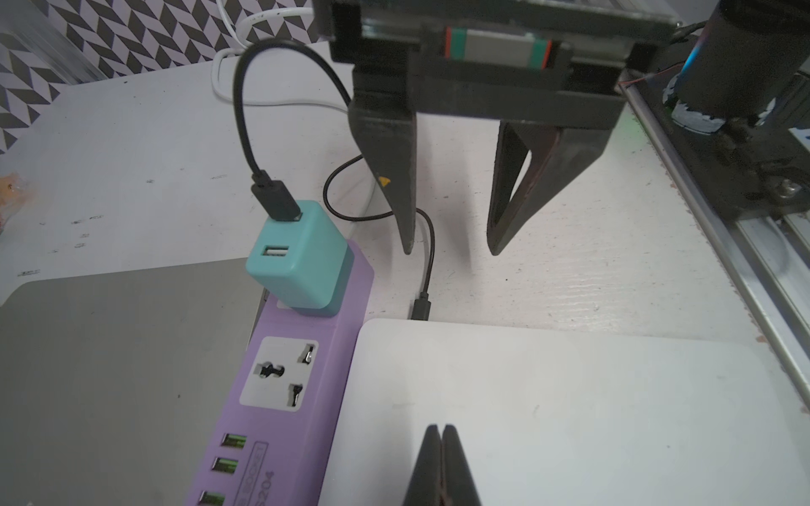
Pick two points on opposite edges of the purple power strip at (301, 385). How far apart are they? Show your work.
Physical size: about 5.3 cm
Opposite edges: (242, 362), (341, 402)
Size in pixels = sqrt((341 - 242)^2 + (402 - 362)^2) = 107 px
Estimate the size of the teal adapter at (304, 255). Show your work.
Physical size: about 4.8 cm
Opposite edges: (259, 233), (348, 277)
Size in pixels = sqrt((348 - 259)^2 + (277 - 233)^2) = 99 px
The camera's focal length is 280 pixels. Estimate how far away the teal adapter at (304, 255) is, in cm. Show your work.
Depth = focal length * physical size / size in pixels = 280 * 4.8 / 99 = 13.6 cm
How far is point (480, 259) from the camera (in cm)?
18.8
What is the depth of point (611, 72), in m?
0.08
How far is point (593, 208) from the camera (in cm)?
19.7
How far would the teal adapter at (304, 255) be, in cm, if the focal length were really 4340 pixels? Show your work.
Depth = focal length * physical size / size in pixels = 4340 * 4.8 / 99 = 210.4 cm
